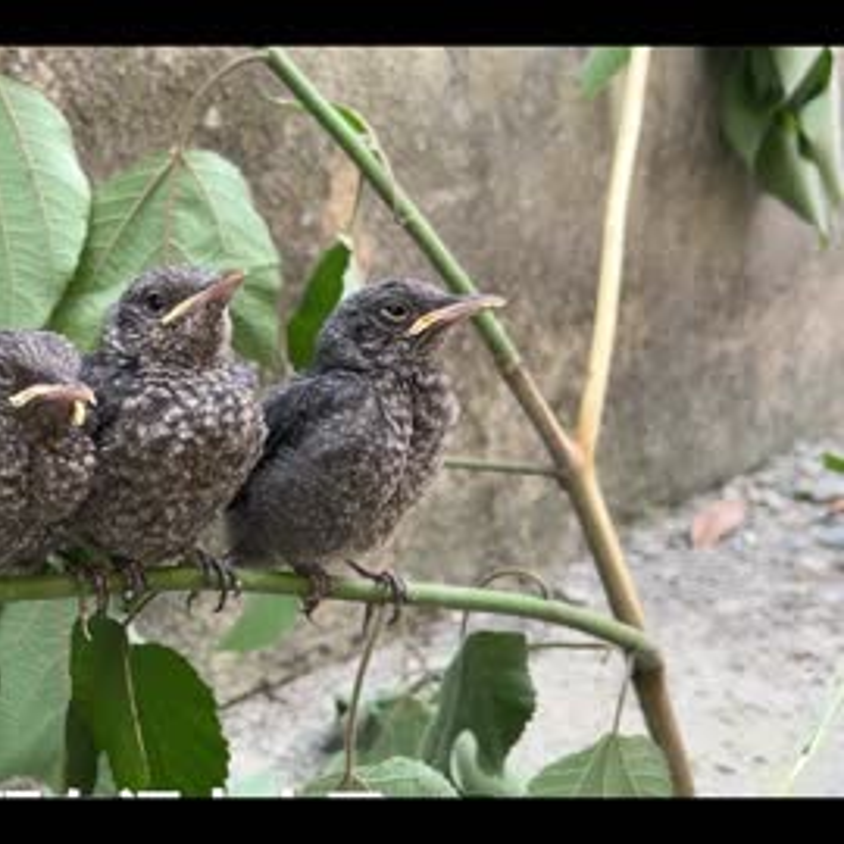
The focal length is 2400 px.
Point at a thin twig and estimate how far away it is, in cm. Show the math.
Position in the image: (614, 254)
Edge pixels: (586, 457), (639, 48)
Size in pixels = √((639 - 586)² + (457 - 48)²) = 412 px
True size ≈ 18.3 cm
Distance from the camera = focal length × true size / size in pixels = 2400 × 18.3 / 412 = 106.6 cm
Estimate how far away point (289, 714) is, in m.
1.363
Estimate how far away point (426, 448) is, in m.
0.835
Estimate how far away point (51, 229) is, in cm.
93.7
